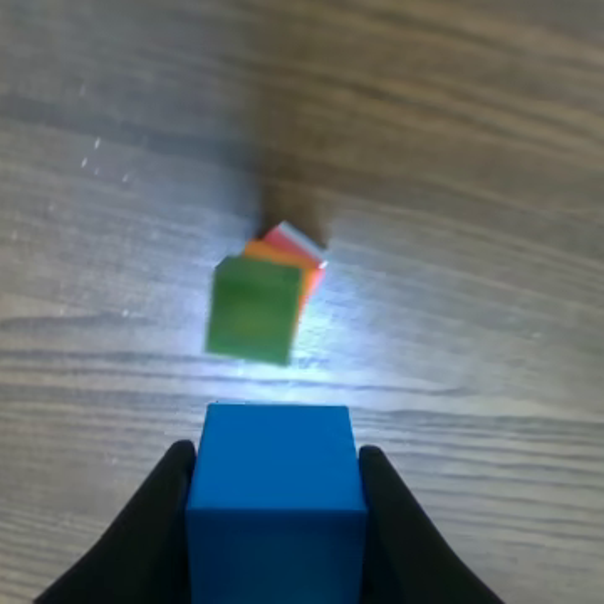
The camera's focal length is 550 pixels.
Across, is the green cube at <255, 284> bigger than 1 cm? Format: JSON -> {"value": true}
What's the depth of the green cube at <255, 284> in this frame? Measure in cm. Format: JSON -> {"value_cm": 15.8}
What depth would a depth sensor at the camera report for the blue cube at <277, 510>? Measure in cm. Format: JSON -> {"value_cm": 7.5}
